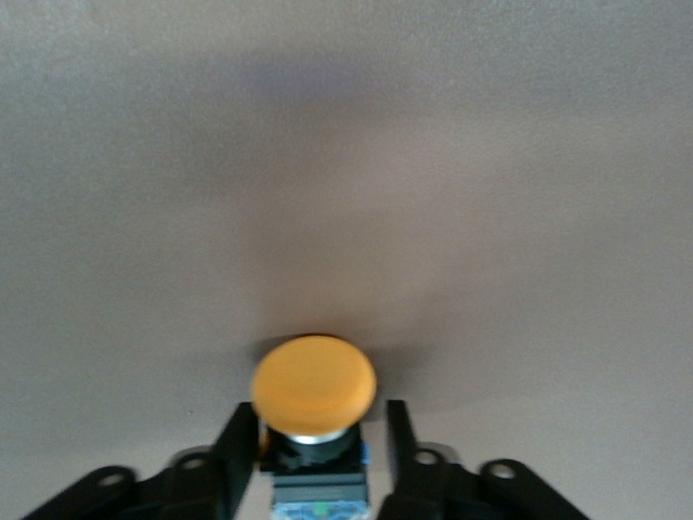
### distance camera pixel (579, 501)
20.7 cm.

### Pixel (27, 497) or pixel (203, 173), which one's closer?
Pixel (203, 173).

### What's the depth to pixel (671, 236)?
13.4 cm.

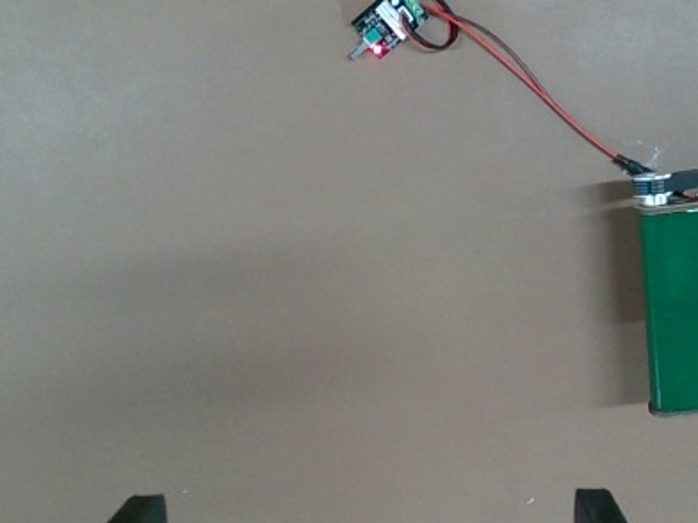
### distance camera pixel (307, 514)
61.7 cm.

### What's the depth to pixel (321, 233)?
56.3 cm.

